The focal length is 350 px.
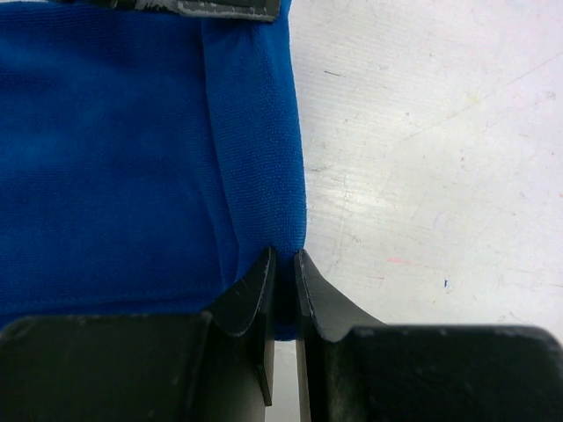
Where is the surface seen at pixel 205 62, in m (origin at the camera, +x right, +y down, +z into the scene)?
(-0.039, -0.073, 0.162)

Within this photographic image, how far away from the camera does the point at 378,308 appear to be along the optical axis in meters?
0.20

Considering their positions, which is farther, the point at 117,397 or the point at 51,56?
the point at 51,56

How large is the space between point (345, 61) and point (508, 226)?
0.14 m

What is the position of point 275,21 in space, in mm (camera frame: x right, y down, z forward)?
(-6, -85, 149)

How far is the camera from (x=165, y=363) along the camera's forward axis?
32 millimetres

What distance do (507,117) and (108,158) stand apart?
240 millimetres

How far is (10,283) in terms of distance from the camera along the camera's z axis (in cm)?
16.6

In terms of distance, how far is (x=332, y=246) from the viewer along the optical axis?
19.8 cm

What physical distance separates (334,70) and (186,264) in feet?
0.46

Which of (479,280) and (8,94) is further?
(479,280)

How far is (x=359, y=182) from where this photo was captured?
0.665 ft

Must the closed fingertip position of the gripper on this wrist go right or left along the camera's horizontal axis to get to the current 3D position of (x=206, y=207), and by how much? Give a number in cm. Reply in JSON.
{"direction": "left", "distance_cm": 4.1}

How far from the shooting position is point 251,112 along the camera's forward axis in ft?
0.48

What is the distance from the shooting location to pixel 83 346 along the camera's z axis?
3.2 centimetres

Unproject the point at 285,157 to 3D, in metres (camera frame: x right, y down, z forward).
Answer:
(-0.001, -0.025, 0.145)

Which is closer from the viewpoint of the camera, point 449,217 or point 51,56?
point 51,56

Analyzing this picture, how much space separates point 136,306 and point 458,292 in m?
0.18

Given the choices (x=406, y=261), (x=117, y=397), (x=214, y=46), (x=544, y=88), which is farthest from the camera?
(x=544, y=88)

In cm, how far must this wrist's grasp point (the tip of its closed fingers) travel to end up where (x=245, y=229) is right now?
2.1

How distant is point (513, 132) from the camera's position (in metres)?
0.22

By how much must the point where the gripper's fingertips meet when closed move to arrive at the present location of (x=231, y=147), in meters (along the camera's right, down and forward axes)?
(-0.024, -0.049, 0.004)

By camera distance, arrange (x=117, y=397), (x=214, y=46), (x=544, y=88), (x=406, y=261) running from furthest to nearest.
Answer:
1. (x=544, y=88)
2. (x=406, y=261)
3. (x=214, y=46)
4. (x=117, y=397)

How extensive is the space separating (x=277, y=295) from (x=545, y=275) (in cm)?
18.6

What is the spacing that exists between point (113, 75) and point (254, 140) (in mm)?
89

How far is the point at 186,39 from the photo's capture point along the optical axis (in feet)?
0.58

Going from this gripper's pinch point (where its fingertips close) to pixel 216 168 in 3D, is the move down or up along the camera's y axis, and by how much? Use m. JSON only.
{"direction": "up", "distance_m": 0.042}
